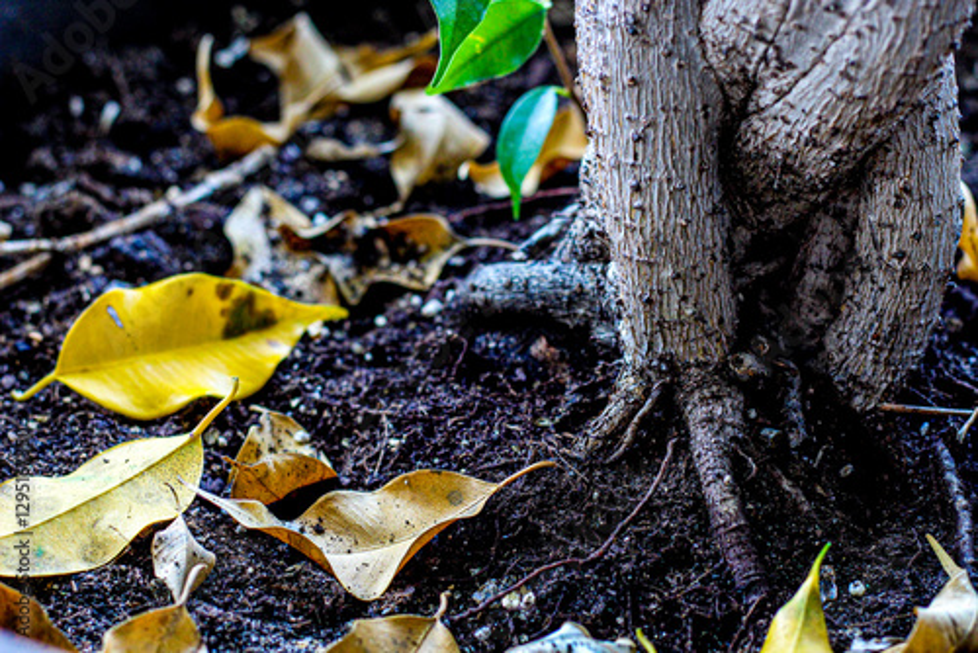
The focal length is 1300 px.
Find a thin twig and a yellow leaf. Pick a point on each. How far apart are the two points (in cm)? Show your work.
Thin twig: pixel (579, 560), depth ≈ 23.5 cm
Yellow leaf: pixel (374, 522), depth ≈ 23.9 cm
Gap in the image plane ≈ 3.8 cm
Depth gap = 23.9 - 23.5 = 0.4 cm
Straight-line distance = √(gap in the image plane² + depth gap²) = √(3.8² + 0.4²) = 3.8 cm
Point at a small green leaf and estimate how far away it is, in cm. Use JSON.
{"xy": [525, 137], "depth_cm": 28.3}
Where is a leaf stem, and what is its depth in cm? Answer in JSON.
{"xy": [562, 63], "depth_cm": 30.4}
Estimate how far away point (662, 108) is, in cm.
22.7
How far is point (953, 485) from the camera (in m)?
0.239
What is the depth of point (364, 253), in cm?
32.7
